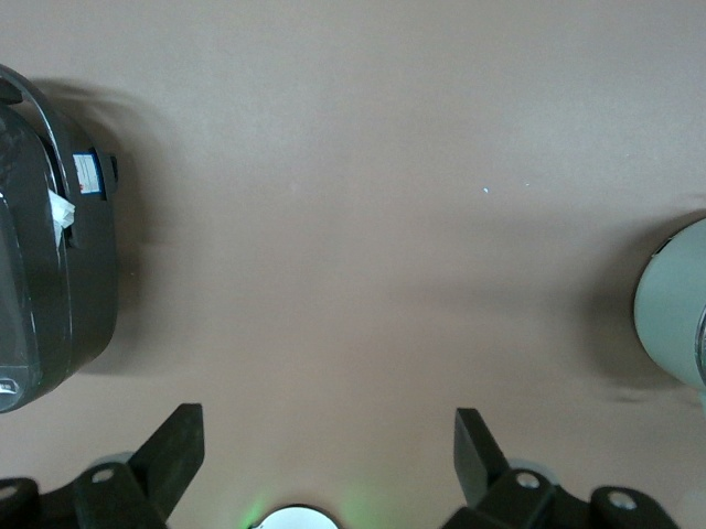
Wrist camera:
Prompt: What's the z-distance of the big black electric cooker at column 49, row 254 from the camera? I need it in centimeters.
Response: 43.7 cm, roughly.

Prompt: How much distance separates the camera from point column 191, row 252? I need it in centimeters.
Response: 60.7 cm.

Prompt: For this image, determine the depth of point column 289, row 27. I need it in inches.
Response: Depth: 21.0 in.

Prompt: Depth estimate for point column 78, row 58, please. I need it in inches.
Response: Its depth is about 21.5 in.

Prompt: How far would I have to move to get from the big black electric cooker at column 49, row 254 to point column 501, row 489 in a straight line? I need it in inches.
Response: Estimated: 19.3 in.

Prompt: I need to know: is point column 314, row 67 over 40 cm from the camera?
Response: yes

